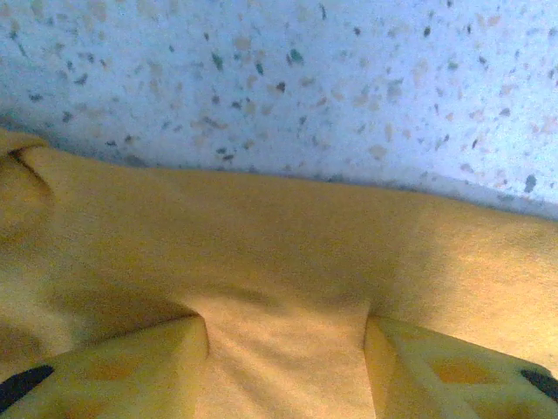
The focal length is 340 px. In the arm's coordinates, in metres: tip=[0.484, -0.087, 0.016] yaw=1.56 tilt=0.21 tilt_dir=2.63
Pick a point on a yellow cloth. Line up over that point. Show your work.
Yellow cloth: pixel (113, 249)
Going straight down, the gripper lands at: (283, 333)
Error right in the picture ≈ -0.038 m
Error up in the picture ≈ 0.030 m
Picture right, in the arm's axes = (cos(yaw), sin(yaw)) = (cos(1.56), sin(1.56)) = (0.011, 1.000)
Picture up, in the arm's axes = (-sin(yaw), cos(yaw)) = (-1.000, 0.011)
Move = error right × picture right + error up × picture up = -0.038 × (0.011, 1.000) + 0.030 × (-1.000, 0.011) = (-0.030, -0.038) m
Target = tip + move = (0.484, -0.087) + (-0.030, -0.038) = (0.454, -0.125) m
Distance to move = √((-0.030)² + (-0.038)²) = 0.048 m
Lined up to begin with (within 0.02 m)? 0.048 ≥ 0.02, so no
